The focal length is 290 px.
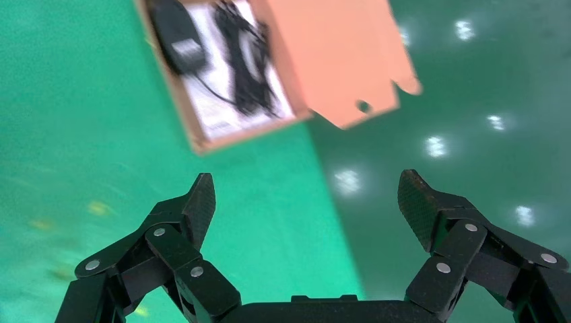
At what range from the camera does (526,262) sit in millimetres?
87

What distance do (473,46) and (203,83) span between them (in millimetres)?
654

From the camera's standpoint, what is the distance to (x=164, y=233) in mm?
99

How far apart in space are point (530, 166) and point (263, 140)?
25.62 inches

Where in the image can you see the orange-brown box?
[337, 60]

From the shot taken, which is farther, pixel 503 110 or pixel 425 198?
pixel 503 110

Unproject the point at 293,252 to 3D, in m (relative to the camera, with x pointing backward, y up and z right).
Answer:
(-0.435, -0.129, 0.009)

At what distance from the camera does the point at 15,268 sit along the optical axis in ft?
1.047

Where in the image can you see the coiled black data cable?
[244,63]

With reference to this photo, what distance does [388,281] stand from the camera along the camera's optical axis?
0.483 meters

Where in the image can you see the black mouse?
(175,33)

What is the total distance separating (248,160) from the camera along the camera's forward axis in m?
0.440

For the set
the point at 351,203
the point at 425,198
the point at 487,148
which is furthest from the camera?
the point at 487,148

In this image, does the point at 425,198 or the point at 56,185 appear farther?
the point at 56,185

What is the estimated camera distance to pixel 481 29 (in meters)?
0.717

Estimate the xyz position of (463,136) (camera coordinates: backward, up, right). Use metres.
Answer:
(-0.620, 0.061, 0.374)

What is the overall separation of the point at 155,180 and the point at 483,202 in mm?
625

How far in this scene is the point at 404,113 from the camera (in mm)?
571

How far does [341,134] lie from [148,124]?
0.995 ft

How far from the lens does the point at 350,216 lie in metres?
0.481
